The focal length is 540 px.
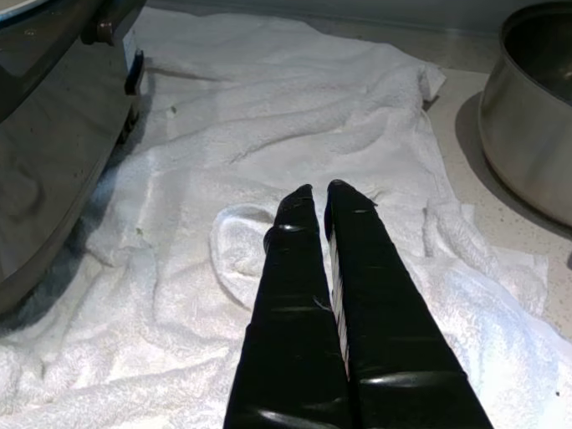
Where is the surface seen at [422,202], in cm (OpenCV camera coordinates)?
(11.7, -0.9, 45.0)

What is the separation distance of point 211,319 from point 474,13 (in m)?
0.489

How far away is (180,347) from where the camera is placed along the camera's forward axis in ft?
1.086

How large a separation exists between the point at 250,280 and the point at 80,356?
0.382 ft

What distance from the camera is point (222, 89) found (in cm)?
54.1

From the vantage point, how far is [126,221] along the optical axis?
0.399m

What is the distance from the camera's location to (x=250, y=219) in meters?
0.411

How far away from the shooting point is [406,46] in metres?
0.628

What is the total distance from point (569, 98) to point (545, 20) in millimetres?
82

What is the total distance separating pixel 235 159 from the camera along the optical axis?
472 mm

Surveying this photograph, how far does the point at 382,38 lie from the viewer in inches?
24.91

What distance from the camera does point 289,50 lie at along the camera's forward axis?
597 millimetres

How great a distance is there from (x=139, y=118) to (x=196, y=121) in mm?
52

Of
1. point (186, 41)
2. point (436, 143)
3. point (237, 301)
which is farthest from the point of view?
point (186, 41)

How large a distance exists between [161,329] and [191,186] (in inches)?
5.36

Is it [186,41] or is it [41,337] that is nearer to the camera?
[41,337]

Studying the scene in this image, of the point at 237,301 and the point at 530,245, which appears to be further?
the point at 530,245

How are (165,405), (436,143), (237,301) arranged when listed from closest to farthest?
(165,405), (237,301), (436,143)

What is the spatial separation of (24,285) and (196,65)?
0.329 metres

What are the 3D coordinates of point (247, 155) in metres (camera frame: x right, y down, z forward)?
(-0.033, -0.051, 0.478)

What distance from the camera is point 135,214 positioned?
405 millimetres

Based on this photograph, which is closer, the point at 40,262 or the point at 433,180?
the point at 40,262

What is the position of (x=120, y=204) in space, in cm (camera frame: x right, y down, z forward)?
(-12.5, -0.7, 41.1)
